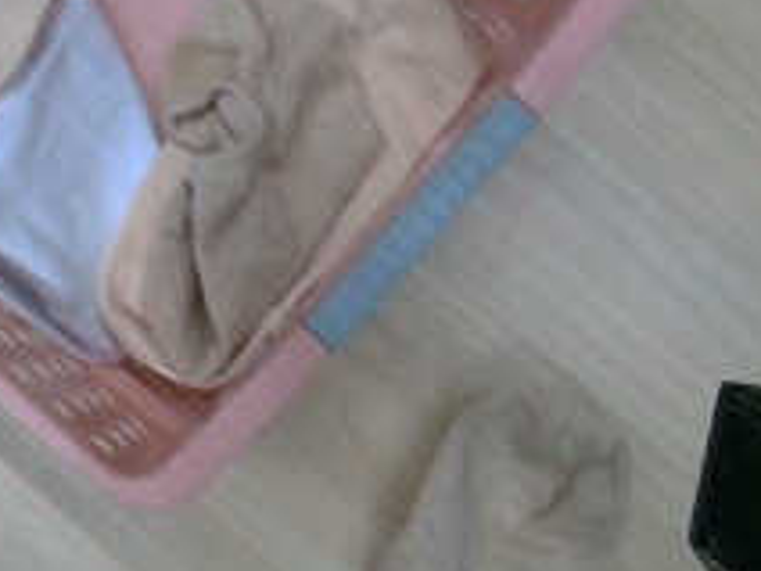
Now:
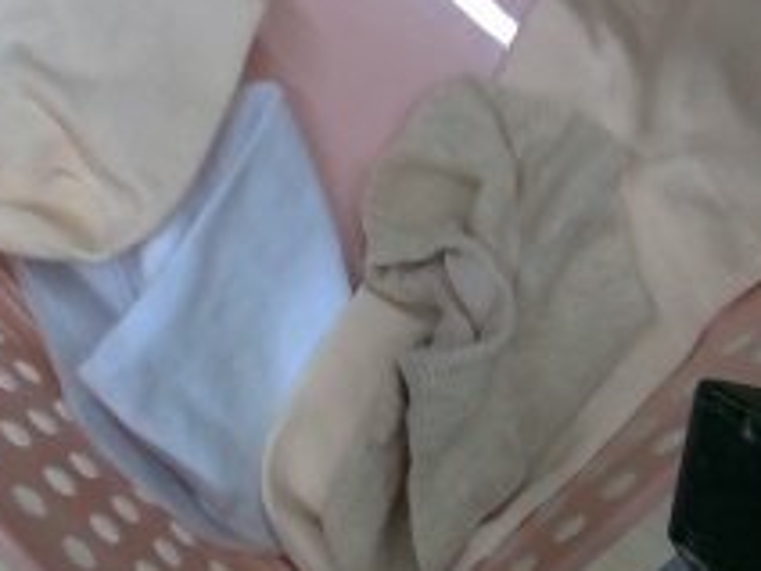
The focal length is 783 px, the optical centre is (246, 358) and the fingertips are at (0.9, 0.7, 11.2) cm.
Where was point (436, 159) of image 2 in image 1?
[211, 39]
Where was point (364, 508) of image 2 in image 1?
[168, 282]
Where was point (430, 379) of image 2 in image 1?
[205, 173]
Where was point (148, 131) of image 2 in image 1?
out of view
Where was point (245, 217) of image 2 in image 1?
[69, 84]
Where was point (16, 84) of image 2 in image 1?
out of view
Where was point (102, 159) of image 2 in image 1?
out of view
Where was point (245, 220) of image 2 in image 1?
[69, 87]
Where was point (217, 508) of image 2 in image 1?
[61, 311]
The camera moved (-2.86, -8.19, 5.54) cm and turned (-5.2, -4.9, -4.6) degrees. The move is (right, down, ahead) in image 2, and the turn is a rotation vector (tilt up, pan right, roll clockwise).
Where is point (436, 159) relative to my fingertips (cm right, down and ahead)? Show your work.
In image 1: (211, 39)
Lens distortion: small
Corrected for the turn = (211, 39) rotated by (5.2, 4.9, 4.6) degrees = (308, -47)
Shift in y = -47 - 159 = -206 px
Pixels from centre = -47 - 358 = -405 px
Depth = (focal length * move down - pixels from centre * move ahead) / shift = (783 * (-8.19) - (-405) * 5.54) / (-206) = (-6412.77 - (-2243.7)) / (-206) = -4169.07 / (-206) = 20.2 cm
Right of the camera = (x - centre x) * depth / focal length = (436 - 246) * 20.2 / 783 = 4.9 cm
Down from the camera = (y - centre y) * depth / focal length = (159 - 358) * 20.2 / 783 = -5.1 cm
From the fingertips = (right, down, depth) - fingertips = (4.9, -5.1, 20.2) - (0.9, 0.7, 11.2) = (4.0, -5.8, 9.0) cm
Between the fingers? no
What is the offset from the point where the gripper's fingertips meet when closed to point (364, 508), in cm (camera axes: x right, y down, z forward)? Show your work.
In image 1: (168, 282)
Lens distortion: small
Corrected for the turn = (168, 282) rotated by (5.2, 4.9, 4.6) degrees = (244, 207)
Shift in y = 207 - 508 = -301 px
Pixels from centre = 207 - 358 = -151 px
Depth = (focal length * move down - pixels from centre * move ahead) / shift = (783 * (-8.19) - (-151) * 5.54) / (-301) = (-6412.77 - (-836.54)) / (-301) = -5576.23 / (-301) = 18.5 cm
Right of the camera = (x - centre x) * depth / focal length = (364 - 246) * 18.5 / 783 = 2.8 cm
Down from the camera = (y - centre y) * depth / focal length = (508 - 358) * 18.5 / 783 = 3.5 cm
From the fingertips = (right, down, depth) - fingertips = (2.8, 3.5, 18.5) - (0.9, 0.7, 11.2) = (1.9, 2.8, 7.3) cm
Between the fingers? no
